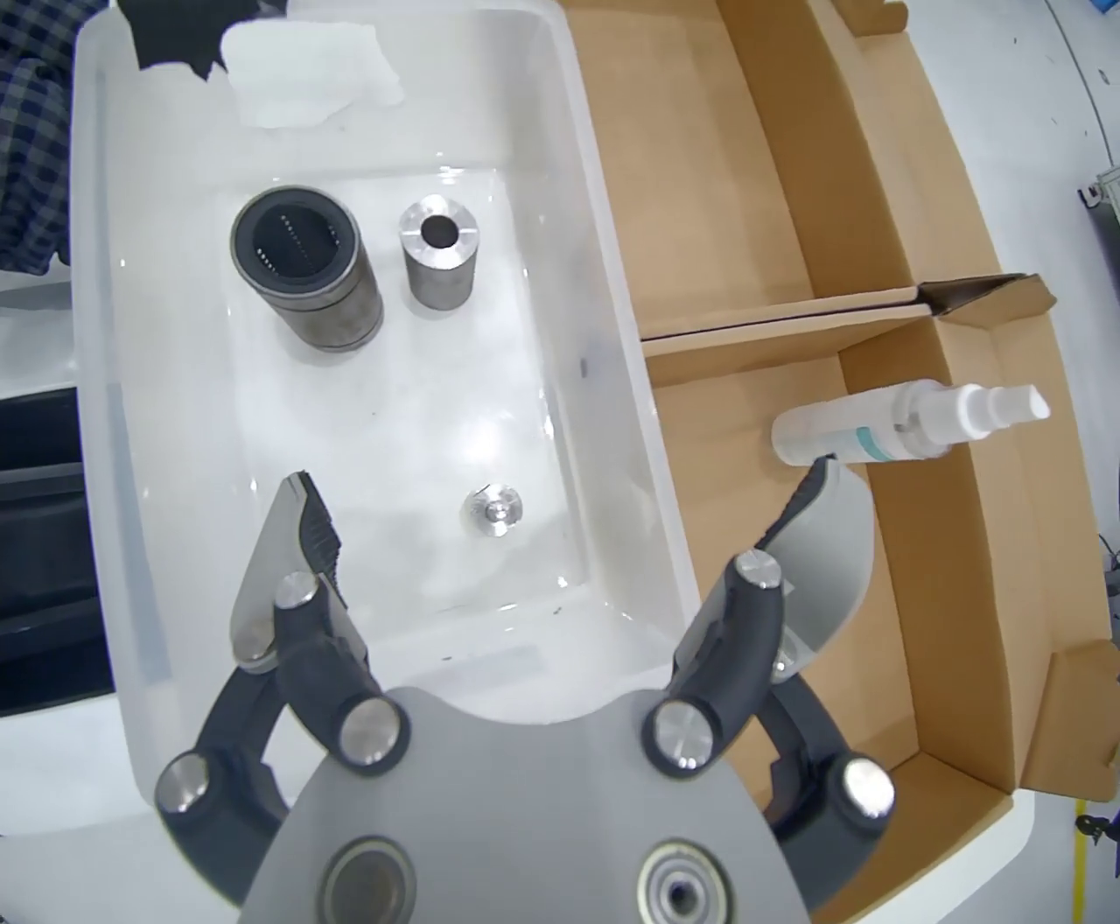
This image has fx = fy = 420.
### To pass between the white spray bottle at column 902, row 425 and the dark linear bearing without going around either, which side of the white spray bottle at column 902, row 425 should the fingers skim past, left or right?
Left.

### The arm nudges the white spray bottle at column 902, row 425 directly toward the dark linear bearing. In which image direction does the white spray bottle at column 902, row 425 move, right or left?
Left.

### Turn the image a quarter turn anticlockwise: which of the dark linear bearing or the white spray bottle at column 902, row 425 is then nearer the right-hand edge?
The white spray bottle.

